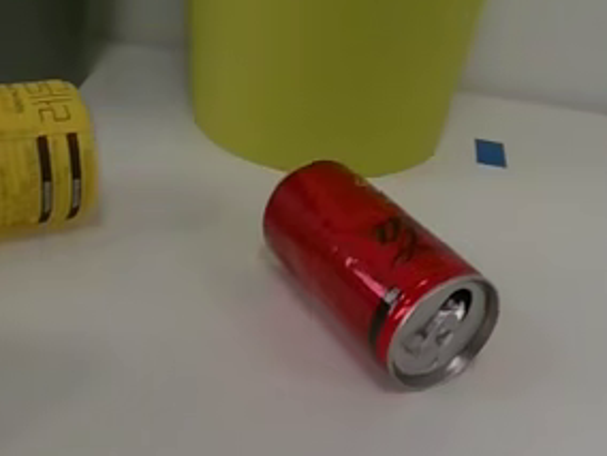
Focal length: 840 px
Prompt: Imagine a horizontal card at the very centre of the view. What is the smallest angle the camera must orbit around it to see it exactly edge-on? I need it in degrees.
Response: 30

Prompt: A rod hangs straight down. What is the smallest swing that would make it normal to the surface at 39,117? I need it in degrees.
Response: 31

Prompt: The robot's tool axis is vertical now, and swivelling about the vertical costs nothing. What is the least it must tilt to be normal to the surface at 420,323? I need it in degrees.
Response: 90

